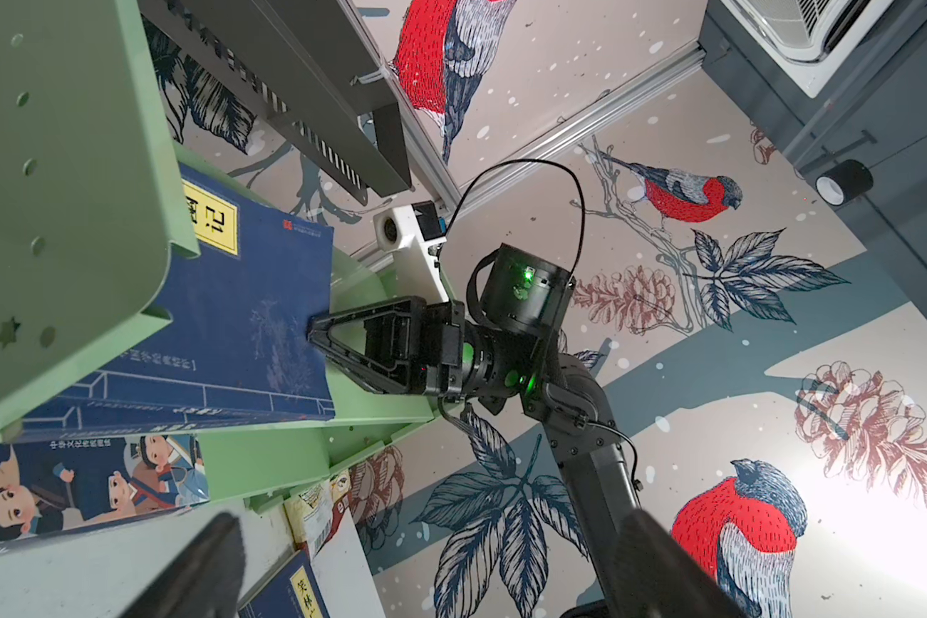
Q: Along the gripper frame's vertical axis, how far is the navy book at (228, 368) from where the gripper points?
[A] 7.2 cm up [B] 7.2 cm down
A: B
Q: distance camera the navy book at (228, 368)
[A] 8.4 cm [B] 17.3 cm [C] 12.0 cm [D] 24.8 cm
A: D
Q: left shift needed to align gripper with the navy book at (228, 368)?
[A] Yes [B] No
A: A
